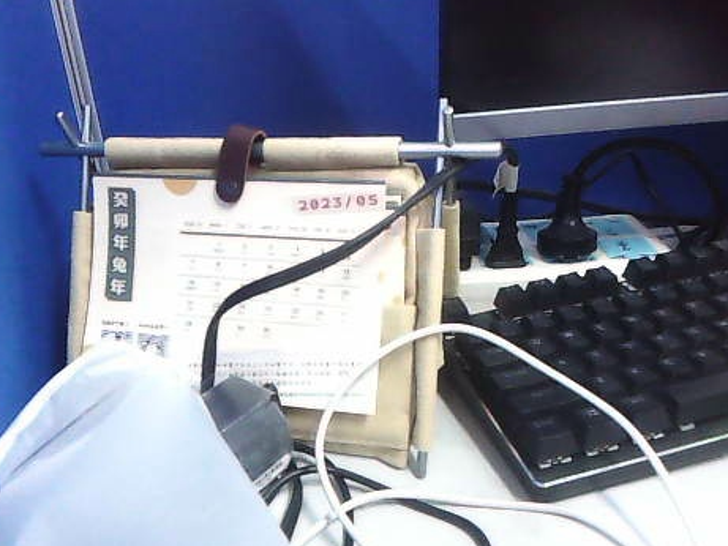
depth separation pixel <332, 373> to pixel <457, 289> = 74 millimetres
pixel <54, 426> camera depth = 315 millimetres
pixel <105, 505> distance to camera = 263 millimetres
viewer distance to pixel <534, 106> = 400 millimetres
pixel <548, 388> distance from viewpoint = 347 millimetres
